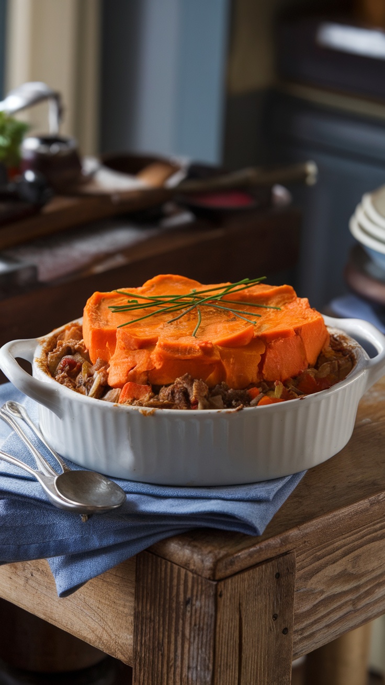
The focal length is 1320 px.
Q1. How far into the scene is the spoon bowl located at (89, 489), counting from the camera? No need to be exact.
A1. Roughly 36 in.

